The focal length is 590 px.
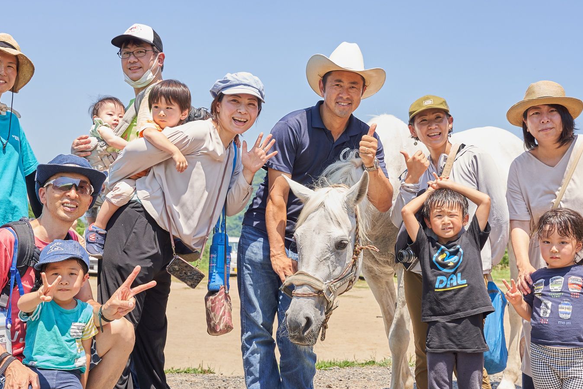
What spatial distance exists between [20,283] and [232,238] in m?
21.8

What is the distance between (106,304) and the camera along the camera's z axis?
10.4 feet

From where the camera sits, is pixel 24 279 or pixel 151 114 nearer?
pixel 24 279

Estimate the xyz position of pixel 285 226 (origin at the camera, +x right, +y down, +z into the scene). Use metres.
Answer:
(-0.05, 0.23, 4.20)

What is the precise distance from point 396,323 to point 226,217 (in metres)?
1.84

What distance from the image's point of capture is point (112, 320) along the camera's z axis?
3.28 m

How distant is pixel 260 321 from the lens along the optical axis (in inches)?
165

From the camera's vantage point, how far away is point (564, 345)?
3626 millimetres

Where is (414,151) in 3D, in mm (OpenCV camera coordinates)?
(1062, -364, 5193)

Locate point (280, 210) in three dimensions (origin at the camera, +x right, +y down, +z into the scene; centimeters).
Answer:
(-8, 11, 409)

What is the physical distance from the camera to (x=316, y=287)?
368 cm

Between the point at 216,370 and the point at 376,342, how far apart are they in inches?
153

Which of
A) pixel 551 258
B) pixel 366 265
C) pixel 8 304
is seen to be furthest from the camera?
pixel 366 265

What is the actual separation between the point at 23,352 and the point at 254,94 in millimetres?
2167

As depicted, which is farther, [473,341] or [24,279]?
[473,341]

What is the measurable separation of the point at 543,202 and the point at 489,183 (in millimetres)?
461

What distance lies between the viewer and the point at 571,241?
3.74m

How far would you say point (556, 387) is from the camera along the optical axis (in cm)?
369

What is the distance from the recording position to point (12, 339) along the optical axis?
10.1 ft

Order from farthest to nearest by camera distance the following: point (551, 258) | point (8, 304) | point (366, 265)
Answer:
point (366, 265) > point (551, 258) > point (8, 304)

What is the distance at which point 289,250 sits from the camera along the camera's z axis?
168 inches

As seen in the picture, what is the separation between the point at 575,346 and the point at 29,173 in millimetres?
3821

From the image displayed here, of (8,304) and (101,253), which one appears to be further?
(101,253)
